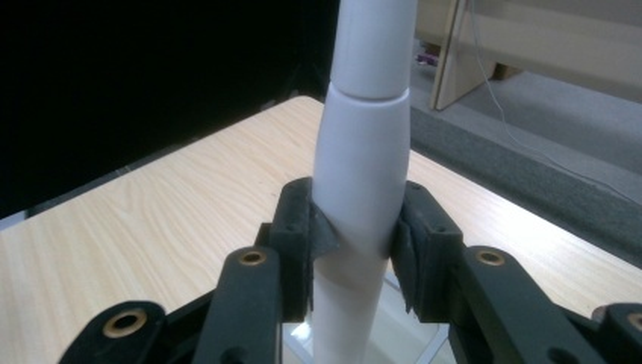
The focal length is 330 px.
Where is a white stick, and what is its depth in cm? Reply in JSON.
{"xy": [364, 132], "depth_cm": 7.7}
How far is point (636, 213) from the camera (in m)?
1.342
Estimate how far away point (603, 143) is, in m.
1.674
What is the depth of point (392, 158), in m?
0.082
